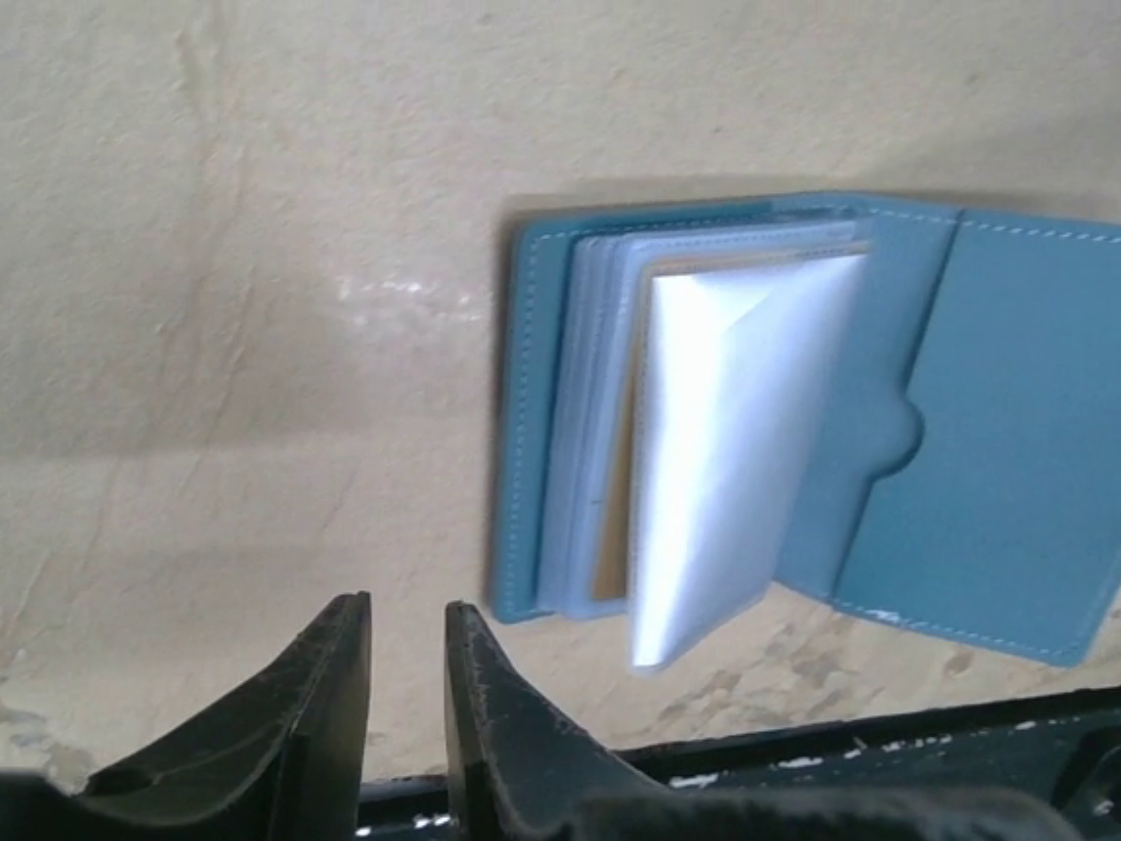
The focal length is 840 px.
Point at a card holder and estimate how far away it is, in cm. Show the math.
Location: (994, 464)
Edges: (862, 614), (893, 201)
Size in pixels = sqrt((893 - 862)^2 + (614 - 201)^2) = 414 px
Real size: about 9.9 cm
Distance from the camera = focal length * real size / size in pixels = 840 * 9.9 / 414 = 20.1 cm
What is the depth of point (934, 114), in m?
0.181
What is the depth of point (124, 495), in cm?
17.3
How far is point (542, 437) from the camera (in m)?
0.189
